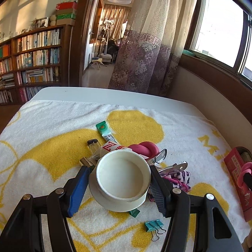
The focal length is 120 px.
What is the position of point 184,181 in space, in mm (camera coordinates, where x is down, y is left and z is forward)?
(88, -97, 163)

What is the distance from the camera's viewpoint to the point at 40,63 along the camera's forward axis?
1.07 meters

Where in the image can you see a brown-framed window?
(233, 39)

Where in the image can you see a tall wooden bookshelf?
(25, 64)

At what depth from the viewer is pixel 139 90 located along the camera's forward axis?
0.74 meters

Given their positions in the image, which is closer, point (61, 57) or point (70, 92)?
point (70, 92)

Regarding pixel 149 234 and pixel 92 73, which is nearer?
pixel 149 234

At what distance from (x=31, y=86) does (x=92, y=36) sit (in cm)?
270.8

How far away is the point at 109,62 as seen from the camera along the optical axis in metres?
3.67

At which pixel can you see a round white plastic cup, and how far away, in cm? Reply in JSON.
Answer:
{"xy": [123, 179], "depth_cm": 9.6}

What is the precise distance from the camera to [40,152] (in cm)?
18.2

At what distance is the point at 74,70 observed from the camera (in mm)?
1391

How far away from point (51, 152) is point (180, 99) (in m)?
0.85

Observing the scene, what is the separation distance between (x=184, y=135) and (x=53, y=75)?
5.212ft

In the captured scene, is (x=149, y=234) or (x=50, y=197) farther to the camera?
(x=149, y=234)

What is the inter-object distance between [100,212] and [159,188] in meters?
0.12

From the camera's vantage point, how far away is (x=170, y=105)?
0.49 meters

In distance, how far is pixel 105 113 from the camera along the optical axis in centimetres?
32.3

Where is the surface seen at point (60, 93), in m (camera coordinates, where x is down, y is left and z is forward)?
(-0.127, 0.243, 0.391)

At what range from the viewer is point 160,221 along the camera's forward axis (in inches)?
5.32
